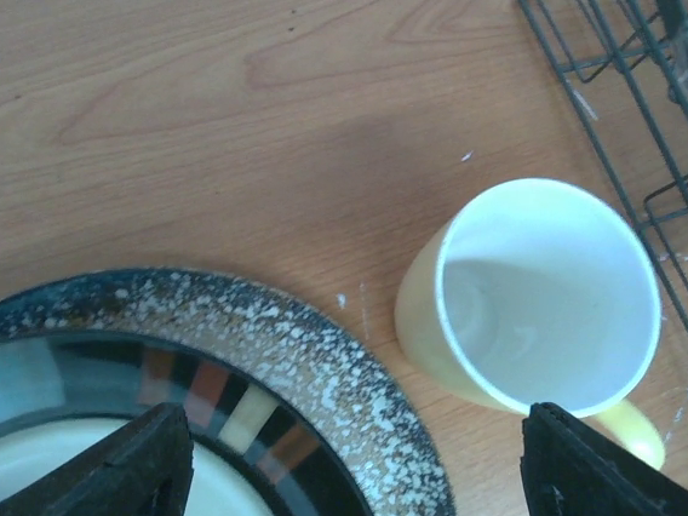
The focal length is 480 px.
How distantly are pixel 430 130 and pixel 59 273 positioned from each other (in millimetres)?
214

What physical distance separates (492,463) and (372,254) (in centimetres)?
12.4

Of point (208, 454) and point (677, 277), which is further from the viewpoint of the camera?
point (677, 277)

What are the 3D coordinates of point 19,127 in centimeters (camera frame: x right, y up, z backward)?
(-17.0, 6.8, -24.8)

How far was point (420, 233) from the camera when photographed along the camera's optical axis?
0.26 m

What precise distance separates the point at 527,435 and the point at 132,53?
277 millimetres

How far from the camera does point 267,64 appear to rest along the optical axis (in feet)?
0.91

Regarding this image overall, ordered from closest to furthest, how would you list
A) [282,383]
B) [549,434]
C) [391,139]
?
1. [549,434]
2. [282,383]
3. [391,139]

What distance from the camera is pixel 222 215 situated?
25.2cm

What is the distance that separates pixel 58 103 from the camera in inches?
10.00

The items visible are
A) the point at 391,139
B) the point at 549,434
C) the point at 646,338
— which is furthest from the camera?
the point at 391,139

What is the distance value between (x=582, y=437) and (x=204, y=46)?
0.907ft

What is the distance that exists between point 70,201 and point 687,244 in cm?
35.5

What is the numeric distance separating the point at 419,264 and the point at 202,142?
0.15 metres

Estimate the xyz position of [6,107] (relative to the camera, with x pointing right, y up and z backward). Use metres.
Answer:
(-0.178, 0.080, -0.250)

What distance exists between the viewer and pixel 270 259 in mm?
250

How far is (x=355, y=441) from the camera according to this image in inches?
8.85

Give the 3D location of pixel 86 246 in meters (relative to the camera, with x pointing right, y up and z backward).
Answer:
(-0.130, 0.006, -0.239)

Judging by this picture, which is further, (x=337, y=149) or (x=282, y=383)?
(x=337, y=149)

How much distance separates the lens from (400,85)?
0.933 feet

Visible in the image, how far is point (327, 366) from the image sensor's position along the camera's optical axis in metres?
0.23

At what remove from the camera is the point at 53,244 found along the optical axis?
0.779 ft

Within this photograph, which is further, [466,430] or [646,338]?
[466,430]
